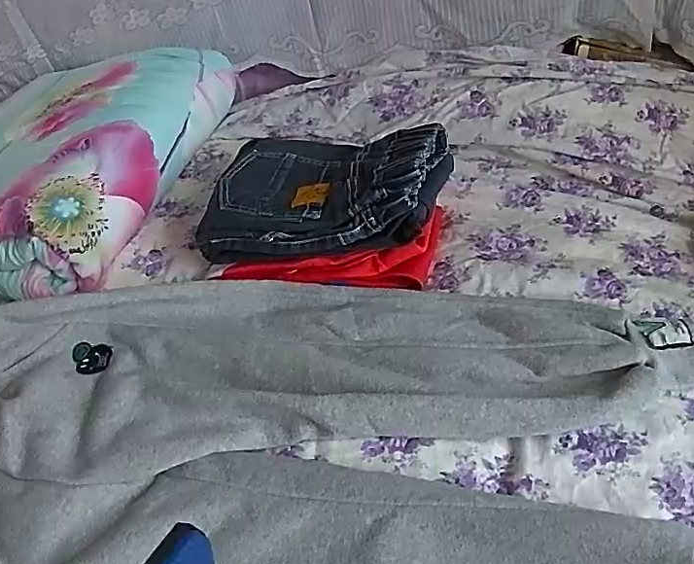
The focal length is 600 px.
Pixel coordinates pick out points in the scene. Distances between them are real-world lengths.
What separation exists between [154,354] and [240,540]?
0.195m

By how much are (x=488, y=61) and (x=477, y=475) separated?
20.26 inches

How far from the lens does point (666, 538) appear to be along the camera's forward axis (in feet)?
1.009

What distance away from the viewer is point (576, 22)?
2.177 feet

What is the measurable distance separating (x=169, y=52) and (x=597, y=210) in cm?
62.2

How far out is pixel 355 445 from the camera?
43.6 centimetres

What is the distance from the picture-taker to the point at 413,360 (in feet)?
1.594

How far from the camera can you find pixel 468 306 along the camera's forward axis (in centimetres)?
52.7

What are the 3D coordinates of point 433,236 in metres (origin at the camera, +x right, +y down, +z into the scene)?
(0.088, -0.047, 0.616)

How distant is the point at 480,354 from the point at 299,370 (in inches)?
5.87

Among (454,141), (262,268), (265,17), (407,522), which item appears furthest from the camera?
(265,17)

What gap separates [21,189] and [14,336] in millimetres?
186

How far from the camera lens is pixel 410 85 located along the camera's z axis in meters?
0.738

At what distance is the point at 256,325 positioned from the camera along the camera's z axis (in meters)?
0.544

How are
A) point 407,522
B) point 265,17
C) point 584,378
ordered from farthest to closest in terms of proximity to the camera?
point 265,17 > point 584,378 > point 407,522

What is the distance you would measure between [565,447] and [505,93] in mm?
445

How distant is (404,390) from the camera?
46.6 centimetres

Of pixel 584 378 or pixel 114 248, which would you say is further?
pixel 114 248

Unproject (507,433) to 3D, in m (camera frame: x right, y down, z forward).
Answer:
(0.120, 0.113, 0.428)

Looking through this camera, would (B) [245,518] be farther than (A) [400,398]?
No

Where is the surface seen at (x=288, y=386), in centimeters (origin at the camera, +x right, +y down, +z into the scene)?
(-4.8, 8.2, 47.4)

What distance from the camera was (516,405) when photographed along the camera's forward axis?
43.8 centimetres

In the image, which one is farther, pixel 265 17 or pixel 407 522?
pixel 265 17
